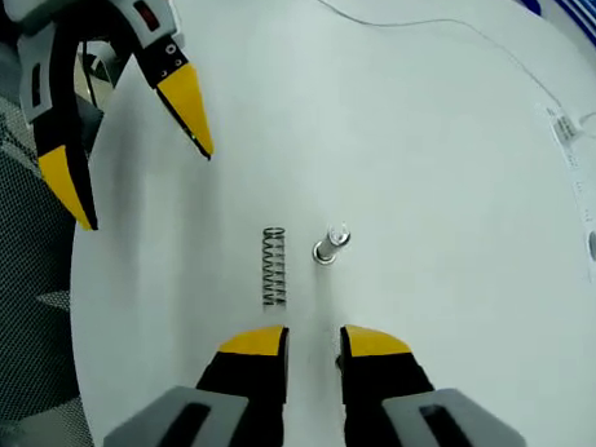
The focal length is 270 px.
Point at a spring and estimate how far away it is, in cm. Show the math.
Pixel: (274, 274)
Endpoints: (274, 228), (274, 305)
Apparent span = 305 - 228 = 77 px
True span: about 5.4 cm
Depth = focal length * true span / apparent span = 270 * 5.4 / 77 = 18.9 cm
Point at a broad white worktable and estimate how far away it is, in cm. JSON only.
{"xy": [409, 135], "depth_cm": 23.3}
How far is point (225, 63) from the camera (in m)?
0.243
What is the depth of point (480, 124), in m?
0.251
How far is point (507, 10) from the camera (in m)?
0.423
